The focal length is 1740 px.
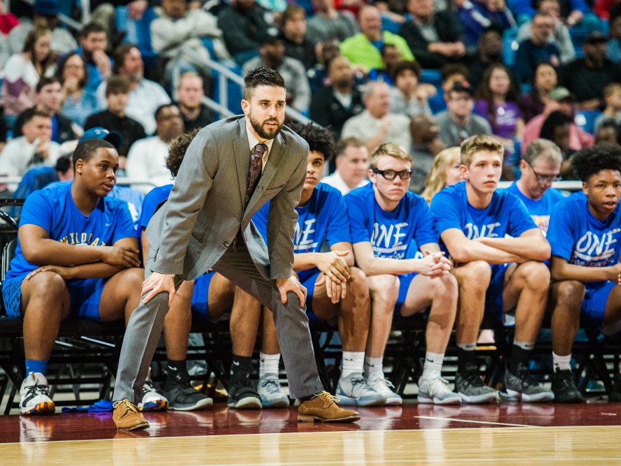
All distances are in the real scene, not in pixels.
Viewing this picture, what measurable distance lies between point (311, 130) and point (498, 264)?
1471 millimetres

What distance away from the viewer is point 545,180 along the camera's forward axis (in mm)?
11308

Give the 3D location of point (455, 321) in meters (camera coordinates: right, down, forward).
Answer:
(0.85, 0.52, 10.17)

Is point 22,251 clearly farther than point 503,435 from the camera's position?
Yes

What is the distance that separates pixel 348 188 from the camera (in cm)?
1353

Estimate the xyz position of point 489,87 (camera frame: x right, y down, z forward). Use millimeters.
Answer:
(1945, -1580, 18926)

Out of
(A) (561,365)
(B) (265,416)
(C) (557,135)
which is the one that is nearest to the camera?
(B) (265,416)

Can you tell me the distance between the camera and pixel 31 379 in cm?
872

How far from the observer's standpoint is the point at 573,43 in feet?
77.6

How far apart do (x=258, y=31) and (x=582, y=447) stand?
1417cm

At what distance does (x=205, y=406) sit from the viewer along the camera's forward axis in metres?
9.07

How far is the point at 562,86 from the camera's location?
825 inches

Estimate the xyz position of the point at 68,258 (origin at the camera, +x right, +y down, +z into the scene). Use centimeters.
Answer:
(-128, 14, 920)

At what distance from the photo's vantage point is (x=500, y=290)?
1050 cm

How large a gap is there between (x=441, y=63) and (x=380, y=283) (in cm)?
1194

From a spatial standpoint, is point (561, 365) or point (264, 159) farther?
point (561, 365)

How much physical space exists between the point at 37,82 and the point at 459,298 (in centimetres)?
788

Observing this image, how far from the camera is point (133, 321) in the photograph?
24.4ft

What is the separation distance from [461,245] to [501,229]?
555mm

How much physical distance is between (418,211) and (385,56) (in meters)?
9.73

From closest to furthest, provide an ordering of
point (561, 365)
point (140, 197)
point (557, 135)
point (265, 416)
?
point (265, 416), point (561, 365), point (140, 197), point (557, 135)

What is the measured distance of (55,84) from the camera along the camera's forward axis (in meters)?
15.9

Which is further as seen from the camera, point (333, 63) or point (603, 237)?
point (333, 63)
